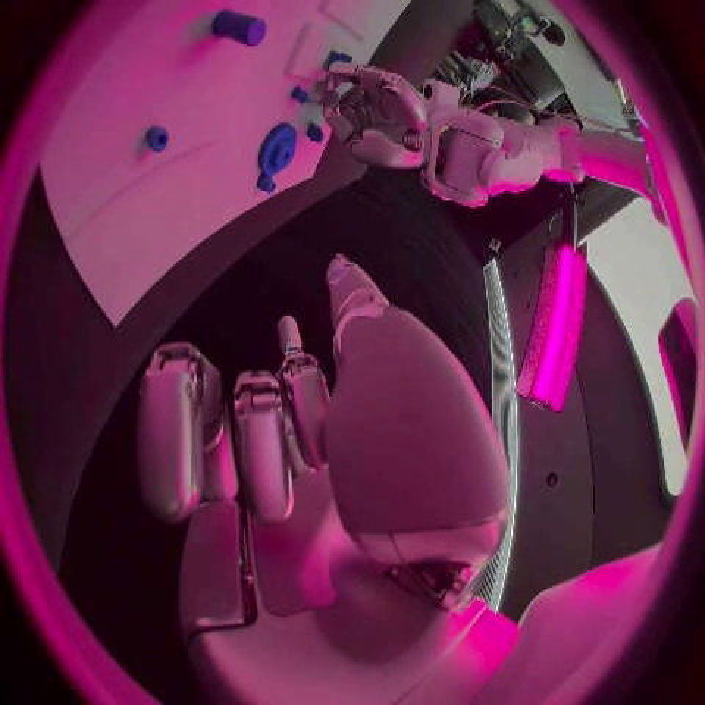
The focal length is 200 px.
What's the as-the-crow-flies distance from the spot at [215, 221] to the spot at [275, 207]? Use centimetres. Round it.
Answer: 16 centimetres
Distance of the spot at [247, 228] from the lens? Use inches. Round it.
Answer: 12 inches
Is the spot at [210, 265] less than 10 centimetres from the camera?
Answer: nope
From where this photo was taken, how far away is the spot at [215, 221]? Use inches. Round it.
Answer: 8 inches
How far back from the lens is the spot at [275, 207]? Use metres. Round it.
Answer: 0.33 metres
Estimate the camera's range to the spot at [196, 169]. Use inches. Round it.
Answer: 5 inches
